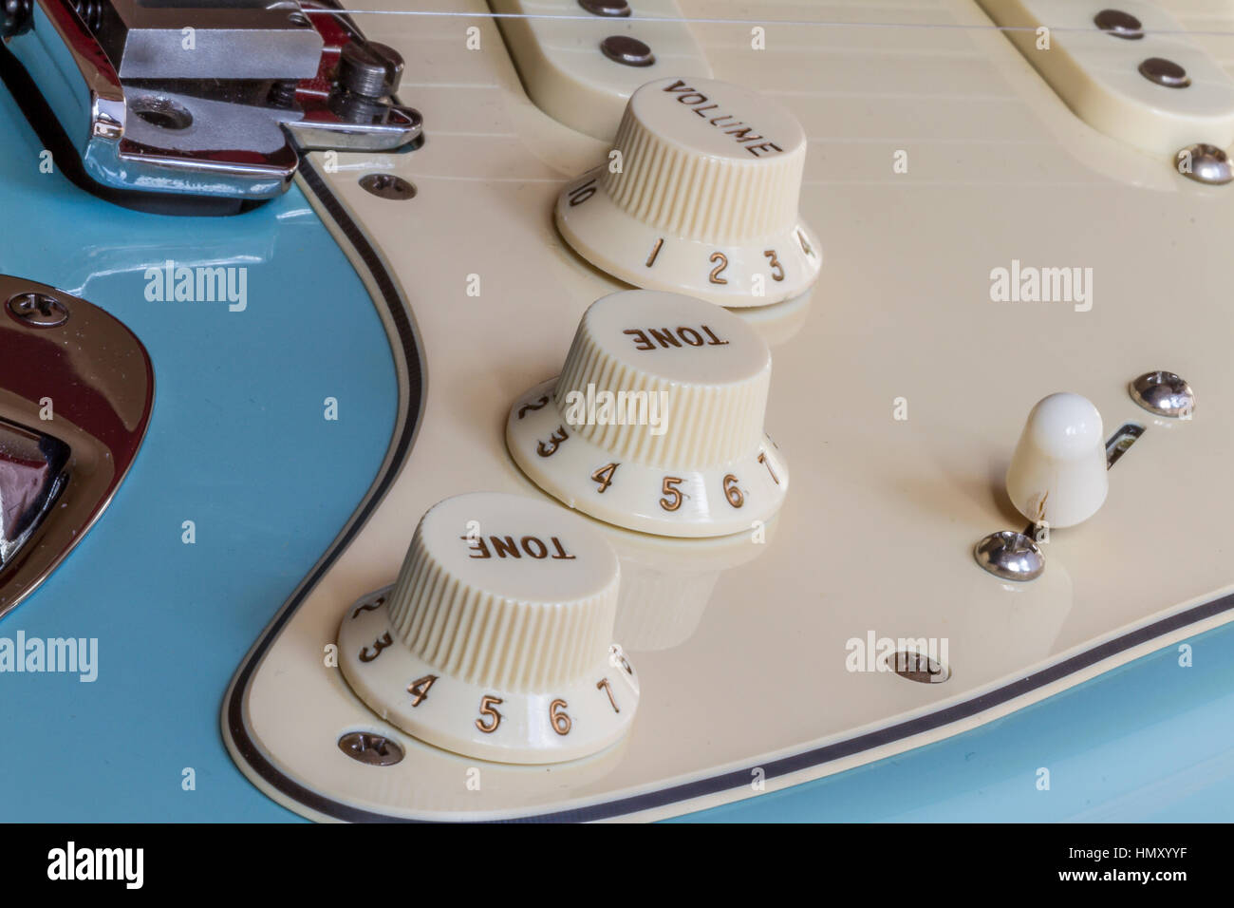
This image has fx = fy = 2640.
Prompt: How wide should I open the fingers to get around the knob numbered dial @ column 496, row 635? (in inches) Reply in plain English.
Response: The knob numbered dial @ column 496, row 635 is roughly 1.0 in across.

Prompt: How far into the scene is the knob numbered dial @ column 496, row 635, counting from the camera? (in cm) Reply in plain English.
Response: The camera sees the knob numbered dial @ column 496, row 635 at a depth of 23.0 cm.

